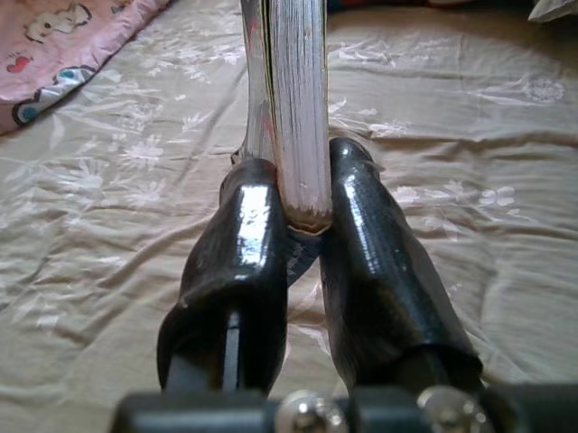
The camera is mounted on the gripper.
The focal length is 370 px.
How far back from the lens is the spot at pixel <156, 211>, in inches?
Close to 20.7 inches.
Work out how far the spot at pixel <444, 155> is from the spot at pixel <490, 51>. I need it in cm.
approx 30.8 centimeters
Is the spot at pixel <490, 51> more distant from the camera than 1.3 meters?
no
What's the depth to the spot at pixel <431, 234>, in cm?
45.0 centimeters.
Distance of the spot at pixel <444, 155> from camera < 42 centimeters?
no
